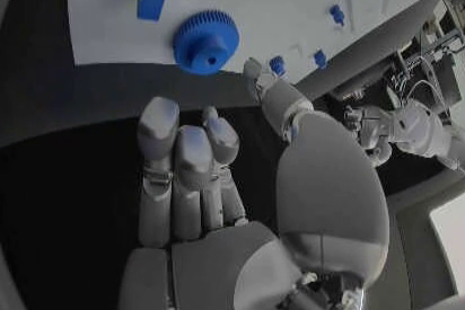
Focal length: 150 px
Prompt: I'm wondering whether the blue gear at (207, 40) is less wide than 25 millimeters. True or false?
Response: false

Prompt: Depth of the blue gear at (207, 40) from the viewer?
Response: 112 millimeters

